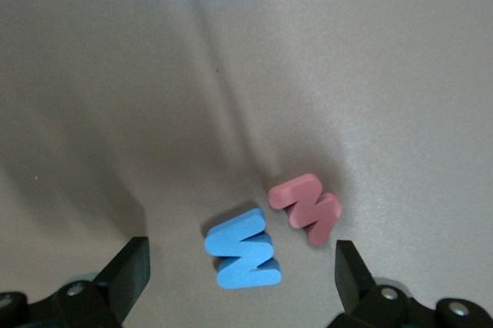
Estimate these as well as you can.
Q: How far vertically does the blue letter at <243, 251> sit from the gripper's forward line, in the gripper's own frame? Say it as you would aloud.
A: up one centimetre
